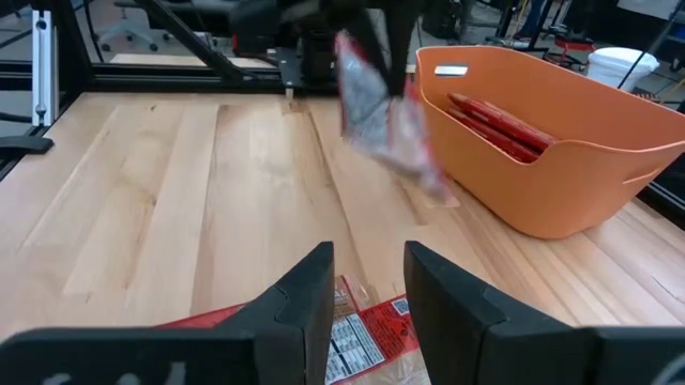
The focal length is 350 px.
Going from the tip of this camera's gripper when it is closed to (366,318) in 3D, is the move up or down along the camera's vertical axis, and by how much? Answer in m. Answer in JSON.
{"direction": "down", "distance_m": 0.074}

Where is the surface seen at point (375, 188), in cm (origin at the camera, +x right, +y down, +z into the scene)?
(3.9, -0.6, 39.6)

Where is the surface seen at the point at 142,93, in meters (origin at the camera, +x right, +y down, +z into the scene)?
(-0.299, -0.152, 0.523)

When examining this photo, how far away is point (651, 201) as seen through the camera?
1.410ft

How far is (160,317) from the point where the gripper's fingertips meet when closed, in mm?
207

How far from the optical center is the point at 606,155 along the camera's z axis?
0.274m

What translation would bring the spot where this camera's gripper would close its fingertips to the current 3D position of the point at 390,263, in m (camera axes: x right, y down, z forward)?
(0.034, 0.043, 0.201)

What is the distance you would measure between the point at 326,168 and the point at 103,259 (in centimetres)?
23.9

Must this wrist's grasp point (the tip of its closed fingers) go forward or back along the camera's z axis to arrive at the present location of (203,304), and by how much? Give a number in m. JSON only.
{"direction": "forward", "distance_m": 0.148}

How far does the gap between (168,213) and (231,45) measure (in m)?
0.481

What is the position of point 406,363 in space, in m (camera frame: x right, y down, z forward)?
(0.045, 0.116, 0.238)

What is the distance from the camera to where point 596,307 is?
29.4cm

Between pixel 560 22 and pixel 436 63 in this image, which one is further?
pixel 560 22

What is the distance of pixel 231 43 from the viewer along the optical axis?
0.701m

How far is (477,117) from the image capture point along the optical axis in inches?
16.78

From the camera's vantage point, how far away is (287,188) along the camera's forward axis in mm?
379

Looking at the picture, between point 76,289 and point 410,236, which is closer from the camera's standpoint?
point 76,289

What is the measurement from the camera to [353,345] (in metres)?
0.241

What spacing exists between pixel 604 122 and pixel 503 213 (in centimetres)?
16.7

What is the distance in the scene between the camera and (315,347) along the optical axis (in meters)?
0.071

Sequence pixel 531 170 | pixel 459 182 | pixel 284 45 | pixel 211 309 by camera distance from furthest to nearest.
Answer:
pixel 284 45 > pixel 459 182 > pixel 531 170 > pixel 211 309

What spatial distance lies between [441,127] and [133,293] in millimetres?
346

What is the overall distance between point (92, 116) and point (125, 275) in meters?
0.296

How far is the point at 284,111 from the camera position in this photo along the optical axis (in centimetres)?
52.6

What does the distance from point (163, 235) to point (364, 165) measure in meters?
0.237

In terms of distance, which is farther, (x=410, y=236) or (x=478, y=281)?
(x=410, y=236)

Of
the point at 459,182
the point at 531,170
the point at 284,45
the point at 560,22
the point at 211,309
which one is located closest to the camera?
the point at 211,309
